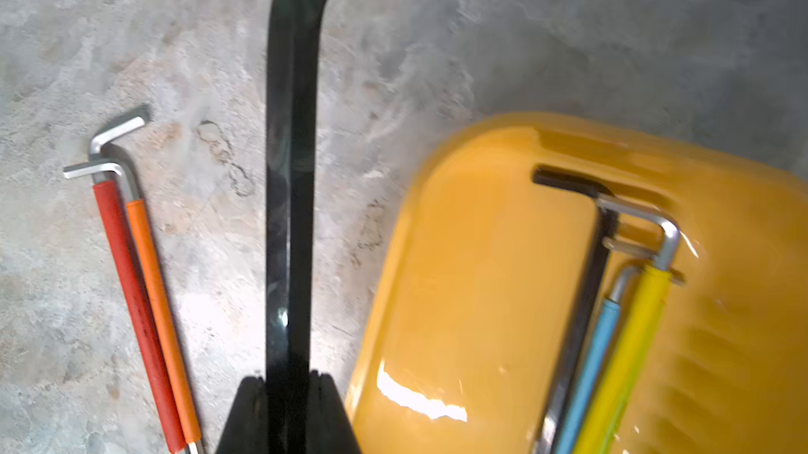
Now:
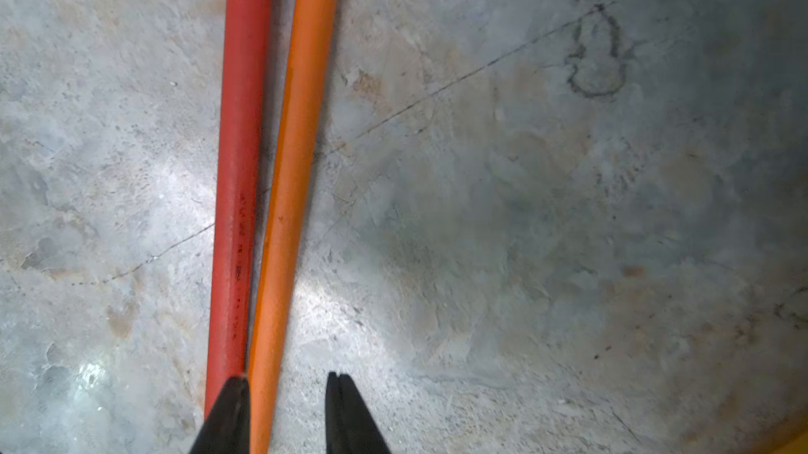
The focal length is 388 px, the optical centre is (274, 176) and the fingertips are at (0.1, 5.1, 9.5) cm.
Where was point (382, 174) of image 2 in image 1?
[191, 261]
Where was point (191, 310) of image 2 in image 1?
[141, 366]
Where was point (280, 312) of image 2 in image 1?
[172, 345]
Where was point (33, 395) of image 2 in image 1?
out of view
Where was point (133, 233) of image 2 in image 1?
[105, 339]
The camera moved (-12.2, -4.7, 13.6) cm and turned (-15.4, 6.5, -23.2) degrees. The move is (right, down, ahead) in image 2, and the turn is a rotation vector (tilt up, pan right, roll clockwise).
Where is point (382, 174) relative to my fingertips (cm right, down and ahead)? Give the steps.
In image 1: (191, 261)
Lens distortion: small
Without the rotation = (191, 261) rotated by (15.4, -6.5, 23.2) degrees = (139, 110)
Parallax in x = 139 - 382 = -243 px
Pixels from centre = 139 - 274 = -135 px
Depth = (focal length * move right - pixels from centre * move ahead) / parallax = (388 * (-12.2) - (-135) * 13.6) / (-243) = (-4733.6 - (-1836)) / (-243) = -2897.6 / (-243) = 11.9 cm
Right of the camera = (x - centre x) * depth / focal length = (382 - 274) * 11.9 / 388 = 3.3 cm
Down from the camera = (y - centre y) * depth / focal length = (174 - 176) * 11.9 / 388 = -0.1 cm
From the fingertips = (right, down, depth) - fingertips = (3.3, -0.1, 11.9) - (0.1, 5.1, 9.5) = (3.2, -5.2, 2.4) cm
Between the fingers? no
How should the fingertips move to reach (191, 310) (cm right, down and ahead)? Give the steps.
In image 1: (141, 366)
Lens distortion: small
Without the rotation = (141, 366) rotated by (15.4, -6.5, 23.2) degrees = (58, 185)
Parallax in x = 58 - 191 = -133 px
Pixels from centre = 58 - 274 = -216 px
Depth = (focal length * move right - pixels from centre * move ahead) / parallax = (388 * (-12.2) - (-216) * 13.6) / (-133) = (-4733.6 - (-2937.6)) / (-133) = -1796 / (-133) = 13.5 cm
Right of the camera ≈ -2.9 cm
Down from the camera ≈ 4.4 cm
From the fingertips = (right, down, depth) - fingertips = (-2.9, 4.4, 13.5) - (0.1, 5.1, 9.5) = (-3.0, -0.7, 4.0) cm
Between the fingers? no
